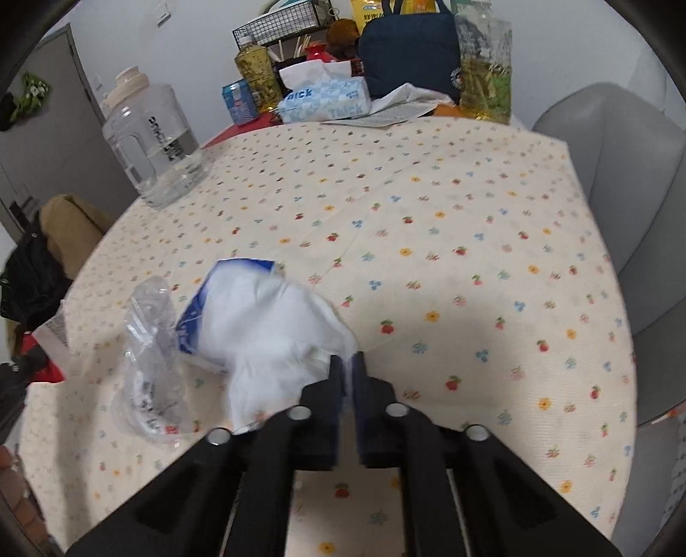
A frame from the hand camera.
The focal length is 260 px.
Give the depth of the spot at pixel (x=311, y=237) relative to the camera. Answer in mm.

About 192mm.

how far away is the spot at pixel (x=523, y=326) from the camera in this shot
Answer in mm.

About 122mm.

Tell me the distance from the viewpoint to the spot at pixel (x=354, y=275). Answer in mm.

About 164mm.

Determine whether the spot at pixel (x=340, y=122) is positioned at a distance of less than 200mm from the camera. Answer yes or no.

No.

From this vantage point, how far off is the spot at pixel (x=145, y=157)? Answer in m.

About 0.25m.

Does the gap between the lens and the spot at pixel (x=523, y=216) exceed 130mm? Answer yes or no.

Yes.

